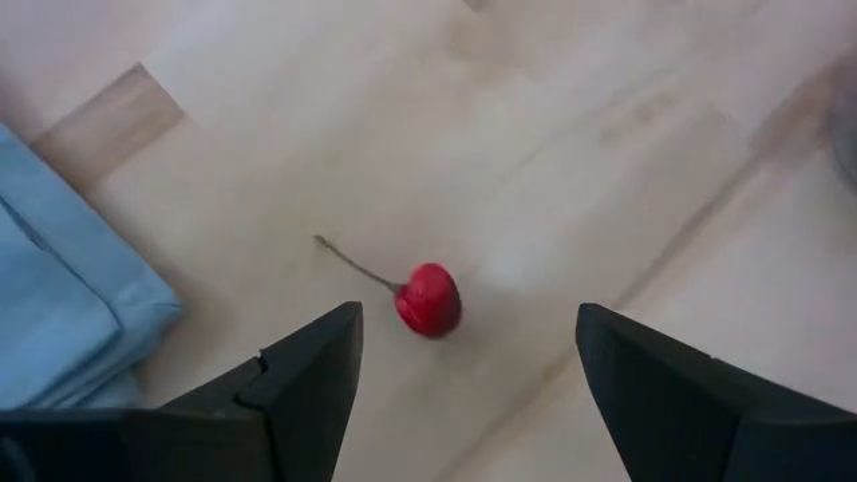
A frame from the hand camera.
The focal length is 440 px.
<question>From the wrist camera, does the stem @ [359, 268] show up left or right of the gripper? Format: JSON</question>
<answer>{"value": "left"}</answer>
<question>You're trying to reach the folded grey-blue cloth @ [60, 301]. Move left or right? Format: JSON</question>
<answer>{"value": "left"}</answer>
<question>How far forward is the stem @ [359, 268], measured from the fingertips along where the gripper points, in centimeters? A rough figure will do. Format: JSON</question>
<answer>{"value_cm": 3}</answer>
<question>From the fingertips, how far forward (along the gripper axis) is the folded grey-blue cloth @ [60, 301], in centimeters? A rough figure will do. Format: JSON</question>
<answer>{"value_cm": 1}</answer>
